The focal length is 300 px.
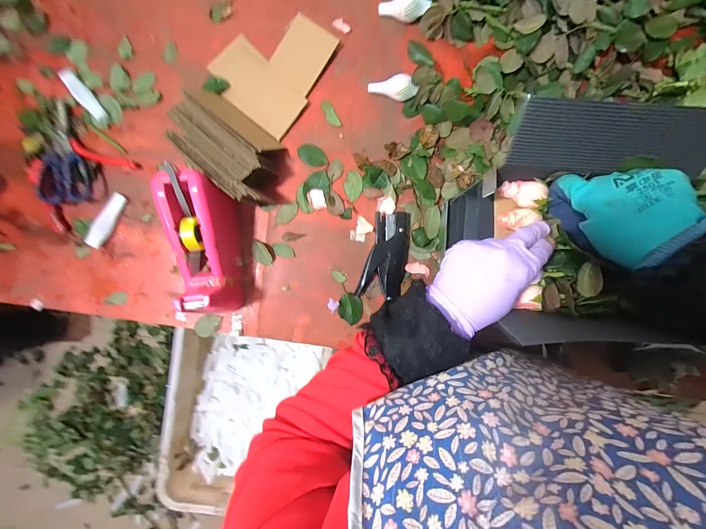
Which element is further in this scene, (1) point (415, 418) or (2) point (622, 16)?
(2) point (622, 16)

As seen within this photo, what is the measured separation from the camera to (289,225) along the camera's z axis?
49.3 cm

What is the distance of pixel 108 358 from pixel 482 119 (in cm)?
166.3

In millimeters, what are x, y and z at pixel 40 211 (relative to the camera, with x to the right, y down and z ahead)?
(-490, -84, 474)

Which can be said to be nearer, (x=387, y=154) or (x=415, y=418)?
(x=415, y=418)

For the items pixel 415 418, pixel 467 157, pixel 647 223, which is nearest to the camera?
pixel 415 418

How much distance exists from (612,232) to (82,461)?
189.6cm

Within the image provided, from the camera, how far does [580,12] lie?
462mm

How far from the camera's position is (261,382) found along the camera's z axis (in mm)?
1096

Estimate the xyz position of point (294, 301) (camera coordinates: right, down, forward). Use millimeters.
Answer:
(-96, 61, 496)

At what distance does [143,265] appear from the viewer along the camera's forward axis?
1.595 feet

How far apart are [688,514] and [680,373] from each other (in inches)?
20.40

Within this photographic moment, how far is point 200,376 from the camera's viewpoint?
1045mm

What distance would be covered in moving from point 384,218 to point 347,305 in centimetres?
15.1

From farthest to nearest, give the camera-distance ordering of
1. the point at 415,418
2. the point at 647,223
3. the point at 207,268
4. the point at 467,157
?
the point at 467,157 > the point at 207,268 > the point at 647,223 > the point at 415,418

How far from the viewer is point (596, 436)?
18.9cm

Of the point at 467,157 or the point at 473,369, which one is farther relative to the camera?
the point at 467,157

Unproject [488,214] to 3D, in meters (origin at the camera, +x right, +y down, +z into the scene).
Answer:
(0.169, -0.063, 0.376)

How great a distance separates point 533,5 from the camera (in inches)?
18.06

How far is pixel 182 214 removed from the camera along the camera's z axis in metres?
0.413

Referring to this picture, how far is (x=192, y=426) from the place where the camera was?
3.283 feet

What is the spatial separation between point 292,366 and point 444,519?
100.4 cm

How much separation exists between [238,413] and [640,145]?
1214mm
